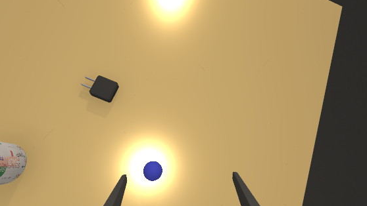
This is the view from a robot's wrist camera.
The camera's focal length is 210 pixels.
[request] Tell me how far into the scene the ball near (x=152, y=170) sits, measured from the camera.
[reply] ~10.9 inches
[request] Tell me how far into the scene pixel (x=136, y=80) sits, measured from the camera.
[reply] ~13.3 inches
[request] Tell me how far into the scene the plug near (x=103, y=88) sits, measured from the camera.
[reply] ~12.2 inches
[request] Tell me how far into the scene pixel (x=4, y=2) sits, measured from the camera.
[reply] ~13.3 inches
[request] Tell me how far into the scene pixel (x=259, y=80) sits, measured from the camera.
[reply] ~14.8 inches
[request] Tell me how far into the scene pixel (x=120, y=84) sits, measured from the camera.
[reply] ~13.0 inches
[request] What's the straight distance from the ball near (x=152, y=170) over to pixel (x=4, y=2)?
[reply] ~14.6 inches
